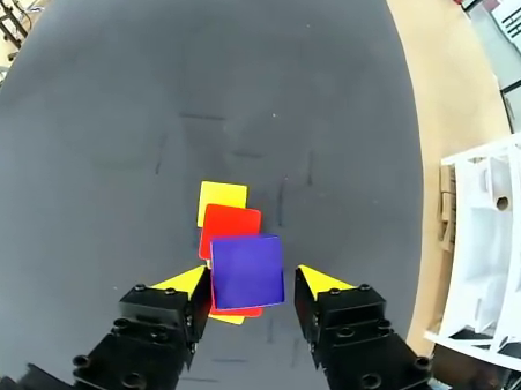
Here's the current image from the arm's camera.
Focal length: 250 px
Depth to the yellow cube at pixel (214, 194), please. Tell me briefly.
Estimated at 15.7 centimeters.
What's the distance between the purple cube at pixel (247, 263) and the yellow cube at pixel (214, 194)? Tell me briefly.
7.1 centimeters
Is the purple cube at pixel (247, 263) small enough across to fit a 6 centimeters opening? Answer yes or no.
Yes.
